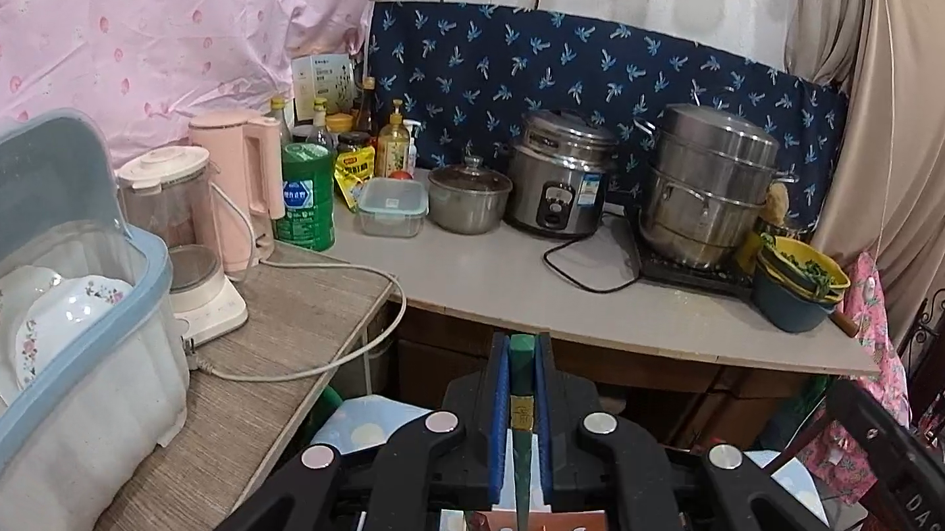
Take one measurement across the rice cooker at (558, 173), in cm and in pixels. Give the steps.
Real size ≈ 22.4 cm
Endpoints: (509, 165), (607, 182)
Size in the image = sqrt((607 - 509)^2 + (182 - 165)^2) = 99 px
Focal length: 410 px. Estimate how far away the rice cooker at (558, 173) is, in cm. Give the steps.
Distance = focal length * real size / size in the image = 410 * 22.4 / 99 = 92.8 cm
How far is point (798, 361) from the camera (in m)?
0.640
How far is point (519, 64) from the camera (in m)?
1.027
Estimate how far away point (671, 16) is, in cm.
101.1
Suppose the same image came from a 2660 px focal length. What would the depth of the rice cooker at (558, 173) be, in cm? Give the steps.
Distance = focal length * real size / size in the image = 2660 * 22.4 / 99 = 601.9 cm
